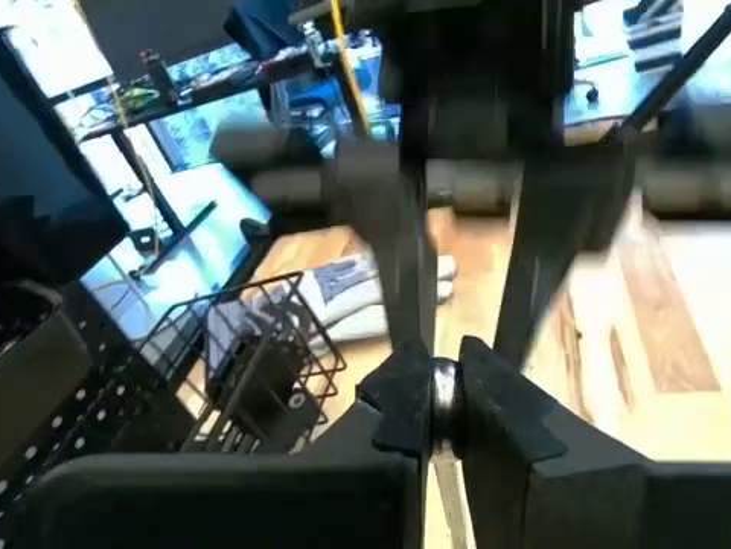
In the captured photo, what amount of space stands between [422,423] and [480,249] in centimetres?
56.5

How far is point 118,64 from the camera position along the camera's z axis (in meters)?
3.147

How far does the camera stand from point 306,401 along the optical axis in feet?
1.343

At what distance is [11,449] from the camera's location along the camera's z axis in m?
0.232

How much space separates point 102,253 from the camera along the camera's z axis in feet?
1.065

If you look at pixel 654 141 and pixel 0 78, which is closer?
pixel 654 141

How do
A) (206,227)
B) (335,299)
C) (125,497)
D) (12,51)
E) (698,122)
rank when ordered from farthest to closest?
(206,227) → (335,299) → (12,51) → (698,122) → (125,497)

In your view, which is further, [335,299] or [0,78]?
[335,299]

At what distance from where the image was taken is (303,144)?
174 mm

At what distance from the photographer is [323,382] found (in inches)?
20.19

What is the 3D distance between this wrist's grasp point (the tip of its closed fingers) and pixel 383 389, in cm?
3.2

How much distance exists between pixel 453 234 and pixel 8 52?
50.3cm

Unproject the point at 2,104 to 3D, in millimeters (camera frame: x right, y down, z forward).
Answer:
(-198, -92, 274)

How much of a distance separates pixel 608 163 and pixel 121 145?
3424 millimetres

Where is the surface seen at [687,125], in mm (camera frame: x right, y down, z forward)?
(90, -41, 133)

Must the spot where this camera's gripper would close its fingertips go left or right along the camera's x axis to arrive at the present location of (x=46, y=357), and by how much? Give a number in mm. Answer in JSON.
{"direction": "left", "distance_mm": 173}

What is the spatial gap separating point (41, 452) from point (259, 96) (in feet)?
11.171

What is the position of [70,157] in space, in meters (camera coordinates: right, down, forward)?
(-0.181, -0.072, 0.308)

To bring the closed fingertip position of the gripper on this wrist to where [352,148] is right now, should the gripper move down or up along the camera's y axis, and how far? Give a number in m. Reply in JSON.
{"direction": "up", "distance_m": 0.063}

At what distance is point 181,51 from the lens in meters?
3.162

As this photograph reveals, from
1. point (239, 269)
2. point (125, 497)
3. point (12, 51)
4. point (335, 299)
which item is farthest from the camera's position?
point (239, 269)

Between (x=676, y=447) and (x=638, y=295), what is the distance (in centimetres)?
16.8

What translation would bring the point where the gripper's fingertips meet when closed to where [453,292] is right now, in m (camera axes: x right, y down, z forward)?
(0.087, 0.000, 0.455)

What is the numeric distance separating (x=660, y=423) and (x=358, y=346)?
0.295 meters

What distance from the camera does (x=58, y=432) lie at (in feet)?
1.227

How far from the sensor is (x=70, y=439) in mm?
381
